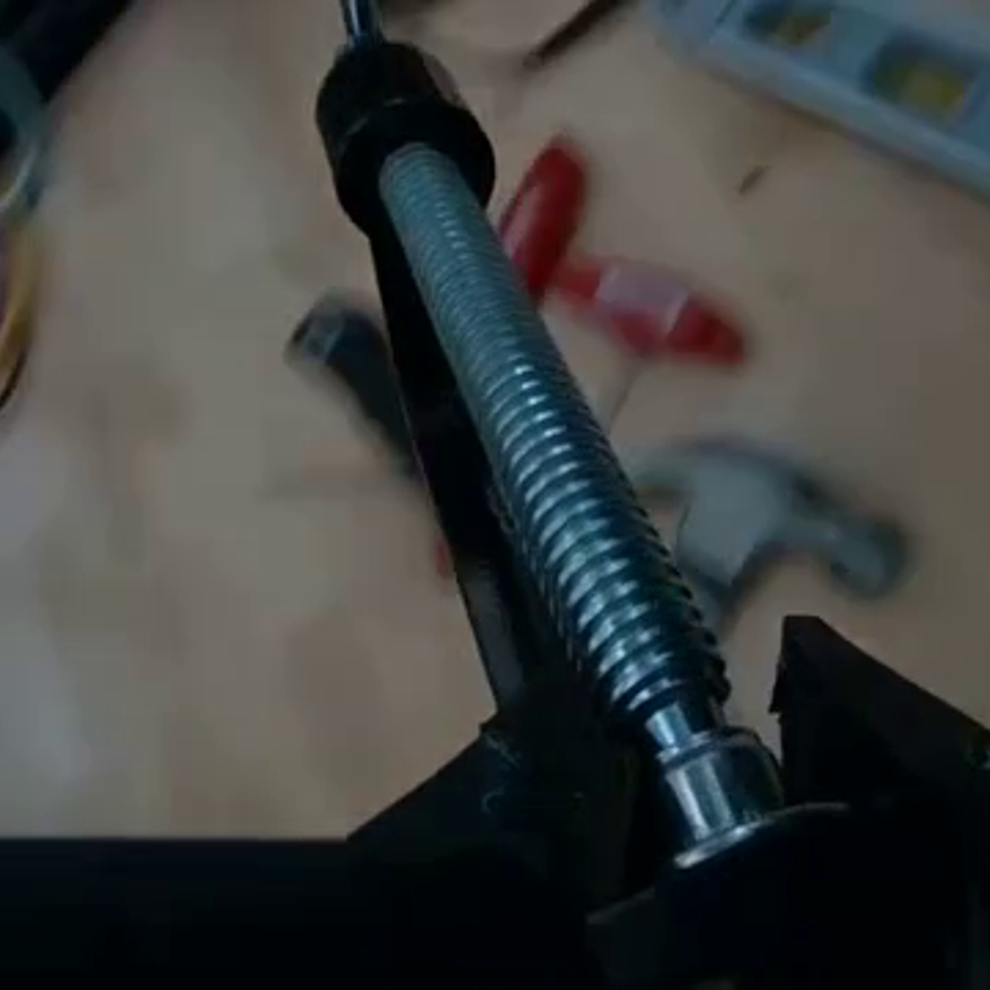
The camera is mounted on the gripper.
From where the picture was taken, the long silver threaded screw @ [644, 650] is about 9 cm away.
